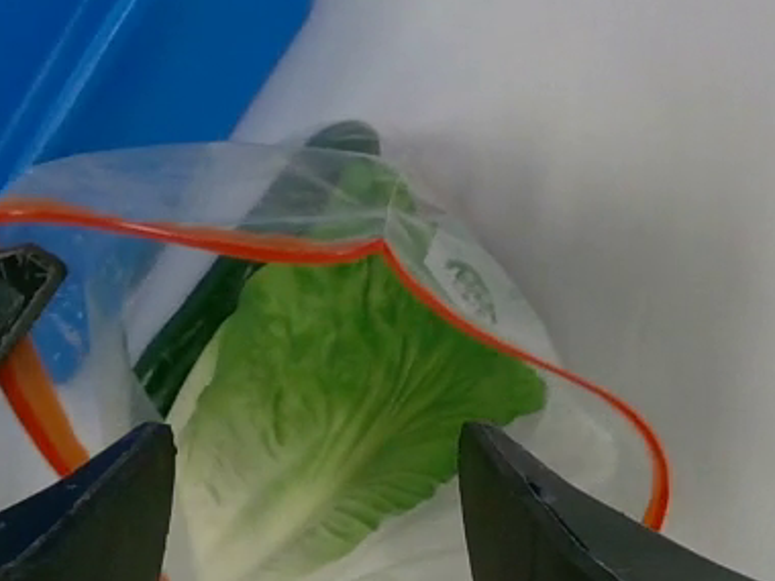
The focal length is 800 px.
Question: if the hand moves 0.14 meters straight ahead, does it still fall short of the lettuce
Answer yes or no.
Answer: No

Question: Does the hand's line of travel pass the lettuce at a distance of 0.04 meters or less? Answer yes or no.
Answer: No

